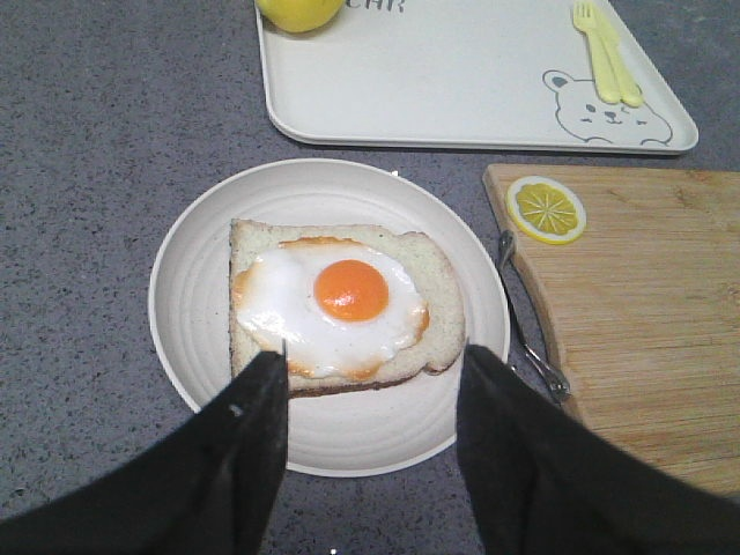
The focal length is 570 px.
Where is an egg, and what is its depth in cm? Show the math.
Location: (342, 303)
Edge pixels: (281, 243), (377, 369)
Size in the image = √((377 − 281)² + (369 − 243)²) = 158 px
Real size ≈ 9.0 cm
Distance = focal length × real size ÷ size in the image = 570 × 9.0 ÷ 158 = 32.5 cm
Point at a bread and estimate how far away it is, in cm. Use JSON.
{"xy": [433, 355], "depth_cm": 31.6}
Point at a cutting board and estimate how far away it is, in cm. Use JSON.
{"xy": [636, 301], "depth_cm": 37.2}
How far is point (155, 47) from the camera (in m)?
0.436
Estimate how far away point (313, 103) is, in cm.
43.8
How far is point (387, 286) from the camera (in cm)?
32.5
